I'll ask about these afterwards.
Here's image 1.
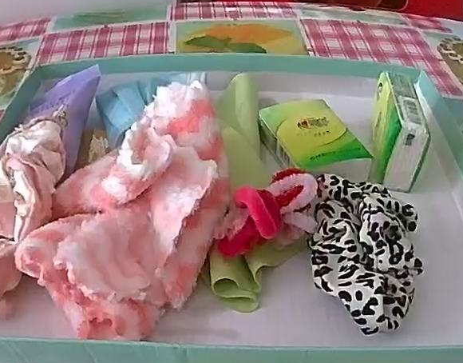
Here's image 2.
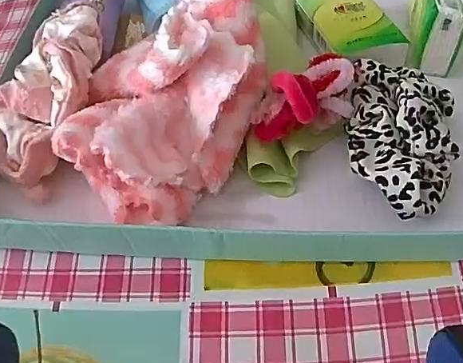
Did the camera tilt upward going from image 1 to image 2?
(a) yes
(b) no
b
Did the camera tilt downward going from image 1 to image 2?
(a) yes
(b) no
a
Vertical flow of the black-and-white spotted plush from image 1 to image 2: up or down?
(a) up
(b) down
a
